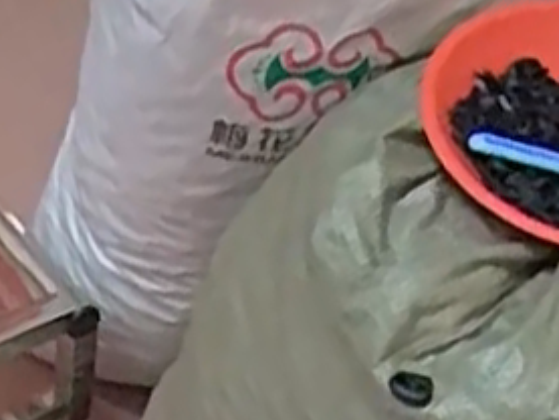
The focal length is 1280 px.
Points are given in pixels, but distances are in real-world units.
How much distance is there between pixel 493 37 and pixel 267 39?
142mm

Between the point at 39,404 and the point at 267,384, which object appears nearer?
the point at 267,384

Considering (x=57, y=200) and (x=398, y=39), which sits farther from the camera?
(x=57, y=200)

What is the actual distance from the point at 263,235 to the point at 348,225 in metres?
0.11

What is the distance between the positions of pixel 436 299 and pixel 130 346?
49.0 centimetres

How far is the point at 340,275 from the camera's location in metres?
0.70

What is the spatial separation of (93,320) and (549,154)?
47.7cm

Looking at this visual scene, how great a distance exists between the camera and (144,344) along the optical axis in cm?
110.4

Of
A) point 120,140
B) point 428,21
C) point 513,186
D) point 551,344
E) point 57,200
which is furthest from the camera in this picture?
point 57,200

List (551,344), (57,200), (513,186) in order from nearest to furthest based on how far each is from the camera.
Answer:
(551,344), (513,186), (57,200)

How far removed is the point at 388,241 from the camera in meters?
0.73

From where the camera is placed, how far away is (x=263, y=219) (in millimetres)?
829

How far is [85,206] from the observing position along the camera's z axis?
1.02 m

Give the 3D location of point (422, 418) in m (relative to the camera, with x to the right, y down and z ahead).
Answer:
(0.073, 0.107, 0.668)

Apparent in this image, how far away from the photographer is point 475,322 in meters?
0.69

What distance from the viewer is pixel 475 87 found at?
80.2 cm

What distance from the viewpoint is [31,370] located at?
113.4cm

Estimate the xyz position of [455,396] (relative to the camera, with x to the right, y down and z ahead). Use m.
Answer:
(0.089, 0.095, 0.666)

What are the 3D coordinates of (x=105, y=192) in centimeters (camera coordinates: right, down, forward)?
(-13.6, -1.3, 99.5)

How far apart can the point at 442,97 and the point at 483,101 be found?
28 millimetres

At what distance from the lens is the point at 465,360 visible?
2.229ft

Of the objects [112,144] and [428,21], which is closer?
[428,21]

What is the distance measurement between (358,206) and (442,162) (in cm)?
6.7
